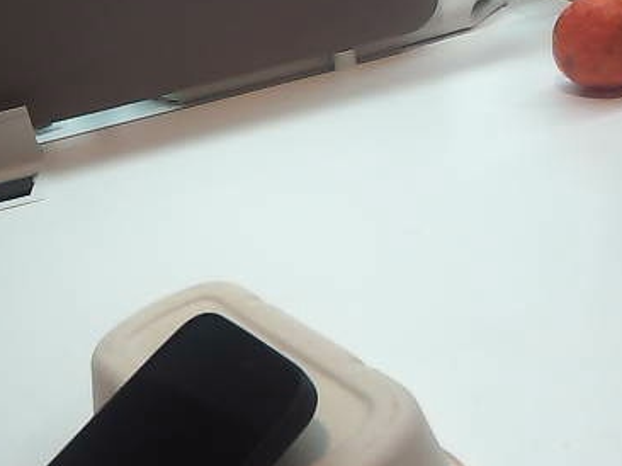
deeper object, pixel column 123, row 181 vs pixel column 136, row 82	pixel column 136, row 82
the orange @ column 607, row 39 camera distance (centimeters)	62.1
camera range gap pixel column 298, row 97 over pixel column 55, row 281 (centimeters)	26.3
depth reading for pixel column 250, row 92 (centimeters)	83.2
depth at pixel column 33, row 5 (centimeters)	71.7
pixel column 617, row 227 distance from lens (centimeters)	46.7
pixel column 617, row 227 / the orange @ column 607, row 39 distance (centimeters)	21.8
